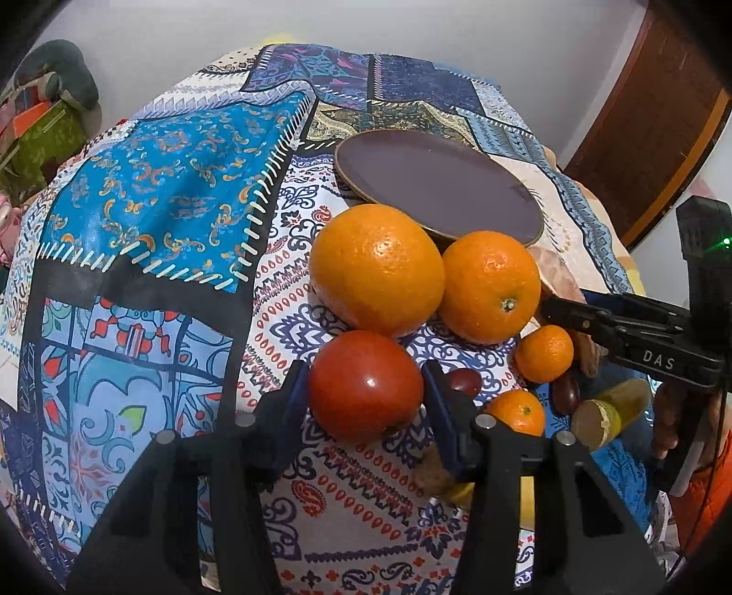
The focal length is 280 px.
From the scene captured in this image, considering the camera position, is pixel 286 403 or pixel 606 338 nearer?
pixel 286 403

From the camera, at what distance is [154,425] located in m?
0.094

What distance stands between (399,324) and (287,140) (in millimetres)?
200

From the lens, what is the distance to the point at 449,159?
0.858 feet

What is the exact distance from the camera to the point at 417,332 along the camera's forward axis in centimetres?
15.5

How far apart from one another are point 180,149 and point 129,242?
104mm

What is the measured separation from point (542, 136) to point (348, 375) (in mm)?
2174

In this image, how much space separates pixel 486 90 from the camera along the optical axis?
430mm

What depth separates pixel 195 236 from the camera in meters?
0.160

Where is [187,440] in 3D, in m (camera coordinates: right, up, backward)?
(-0.053, -0.043, -0.062)

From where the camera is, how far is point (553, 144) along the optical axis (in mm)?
1538

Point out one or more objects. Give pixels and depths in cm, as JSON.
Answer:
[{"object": "red tomato", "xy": [365, 387], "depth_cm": 9.3}, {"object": "counter", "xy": [151, 192], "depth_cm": 15.0}, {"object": "dark red grape", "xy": [465, 382], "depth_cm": 12.7}]

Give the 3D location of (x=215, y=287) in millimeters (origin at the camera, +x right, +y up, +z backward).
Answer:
(-87, 4, -144)

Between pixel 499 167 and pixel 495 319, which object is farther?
pixel 499 167

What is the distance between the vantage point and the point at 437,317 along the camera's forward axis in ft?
0.531

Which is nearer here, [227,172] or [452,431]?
[452,431]

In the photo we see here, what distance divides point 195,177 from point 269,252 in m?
0.091

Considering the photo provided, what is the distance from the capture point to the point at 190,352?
0.353 feet
